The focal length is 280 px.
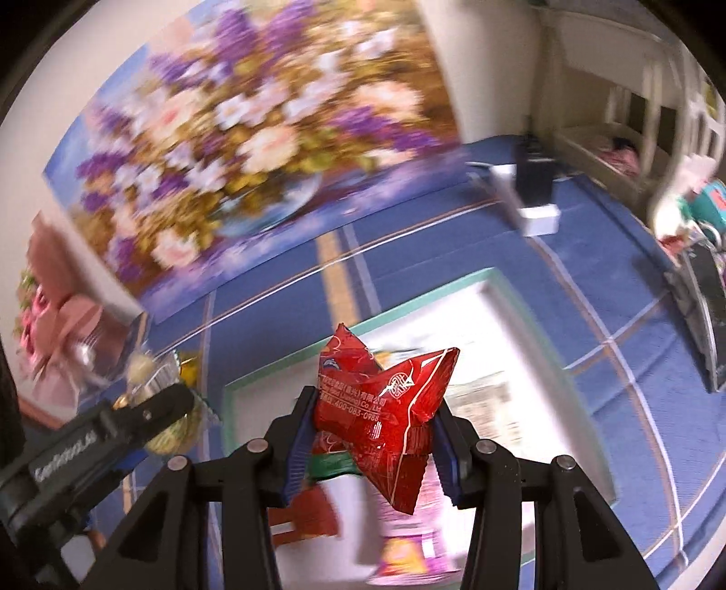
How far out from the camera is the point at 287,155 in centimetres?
29.1

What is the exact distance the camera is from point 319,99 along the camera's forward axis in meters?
0.248

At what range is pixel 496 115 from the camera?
0.365 m

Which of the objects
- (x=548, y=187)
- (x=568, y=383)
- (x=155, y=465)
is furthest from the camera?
(x=155, y=465)

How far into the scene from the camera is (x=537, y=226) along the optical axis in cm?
26.1

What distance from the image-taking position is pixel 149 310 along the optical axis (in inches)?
15.55

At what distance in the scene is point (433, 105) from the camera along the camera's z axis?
269mm

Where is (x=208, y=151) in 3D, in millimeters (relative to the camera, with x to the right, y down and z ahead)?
(-198, -208, 259)

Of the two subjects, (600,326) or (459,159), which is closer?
(600,326)

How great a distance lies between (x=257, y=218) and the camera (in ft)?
1.118

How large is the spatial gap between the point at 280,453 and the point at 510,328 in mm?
220

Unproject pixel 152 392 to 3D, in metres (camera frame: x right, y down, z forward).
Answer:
(-0.134, 0.046, 0.132)

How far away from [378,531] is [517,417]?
0.471 ft

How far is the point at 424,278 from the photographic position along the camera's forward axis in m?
0.288

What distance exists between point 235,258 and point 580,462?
18.54 inches

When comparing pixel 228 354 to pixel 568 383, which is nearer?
pixel 568 383

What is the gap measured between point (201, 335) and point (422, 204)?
364mm
